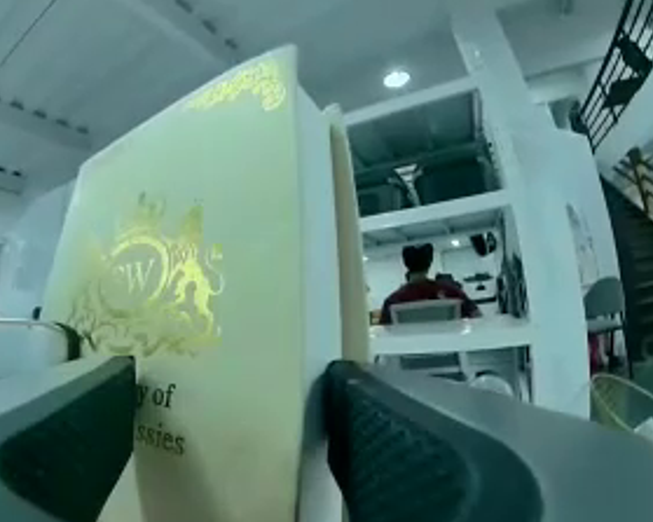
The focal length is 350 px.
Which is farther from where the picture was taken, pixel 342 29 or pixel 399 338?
pixel 342 29

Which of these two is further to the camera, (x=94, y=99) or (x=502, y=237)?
(x=94, y=99)

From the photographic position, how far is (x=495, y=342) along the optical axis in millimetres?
1100

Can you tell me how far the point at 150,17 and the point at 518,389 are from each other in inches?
101.30

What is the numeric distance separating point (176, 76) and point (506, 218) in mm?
2352

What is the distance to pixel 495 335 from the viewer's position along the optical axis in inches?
43.48

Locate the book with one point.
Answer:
[195, 354]

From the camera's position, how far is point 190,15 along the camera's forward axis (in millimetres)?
1656

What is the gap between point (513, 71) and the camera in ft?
4.980

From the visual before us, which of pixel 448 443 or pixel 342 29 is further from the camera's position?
pixel 342 29

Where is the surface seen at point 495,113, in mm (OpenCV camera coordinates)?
(596, -477, 1135)

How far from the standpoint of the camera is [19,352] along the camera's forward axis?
104 mm

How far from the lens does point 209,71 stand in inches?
89.17

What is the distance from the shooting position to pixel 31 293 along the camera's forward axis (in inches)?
138.78

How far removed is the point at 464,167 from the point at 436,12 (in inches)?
44.00

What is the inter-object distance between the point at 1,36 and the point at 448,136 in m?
2.743

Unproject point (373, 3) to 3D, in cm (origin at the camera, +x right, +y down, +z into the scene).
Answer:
(35.9, -153.2, 183.7)

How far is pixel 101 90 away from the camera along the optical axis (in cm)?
219.5
